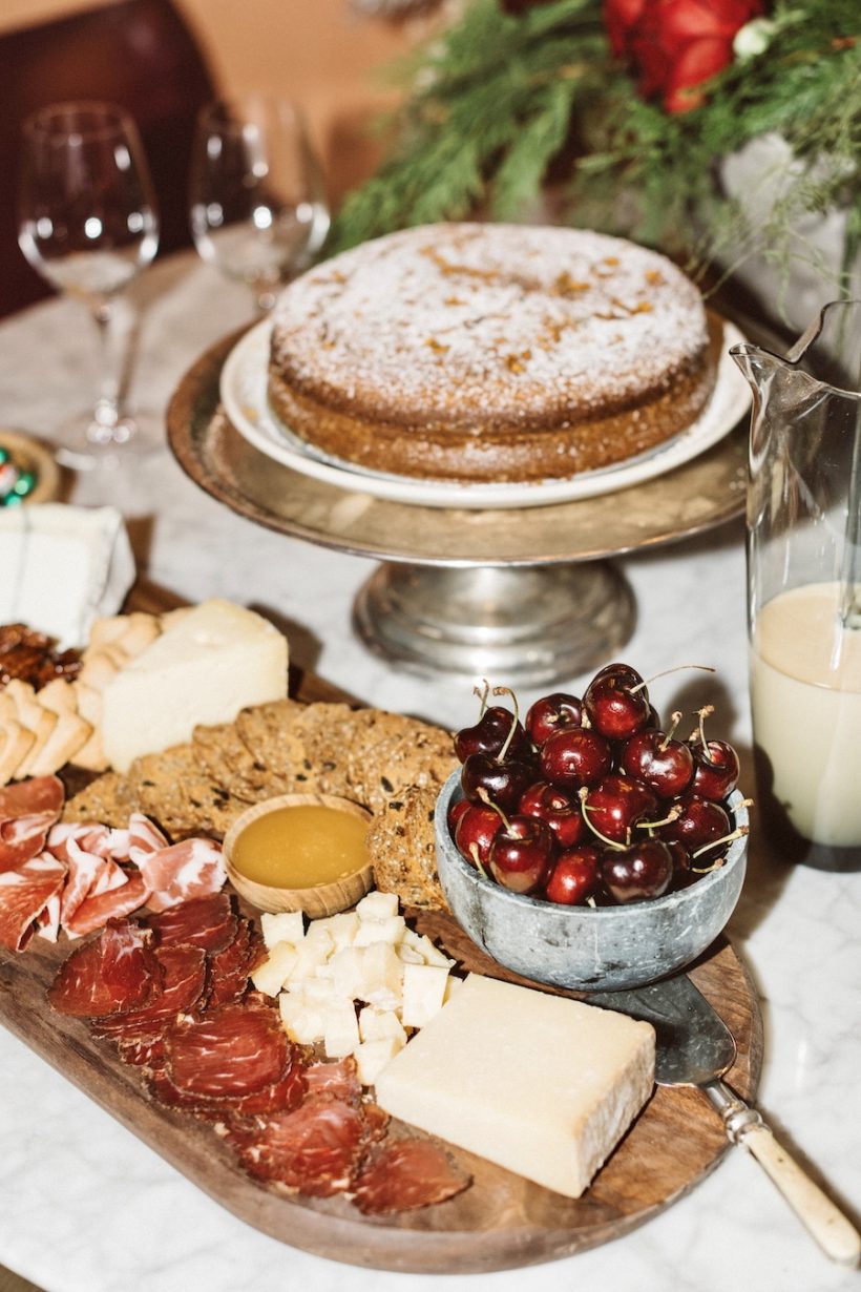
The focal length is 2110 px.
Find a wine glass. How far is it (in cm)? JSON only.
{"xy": [90, 250], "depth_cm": 127.7}
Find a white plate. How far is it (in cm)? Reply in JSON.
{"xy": [454, 494], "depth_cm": 99.6}
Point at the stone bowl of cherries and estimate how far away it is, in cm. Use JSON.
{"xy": [590, 835], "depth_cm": 84.4}
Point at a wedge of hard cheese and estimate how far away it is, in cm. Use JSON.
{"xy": [523, 1080], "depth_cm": 80.0}
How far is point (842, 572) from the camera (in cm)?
90.2
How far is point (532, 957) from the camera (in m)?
0.840
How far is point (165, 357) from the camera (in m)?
1.434
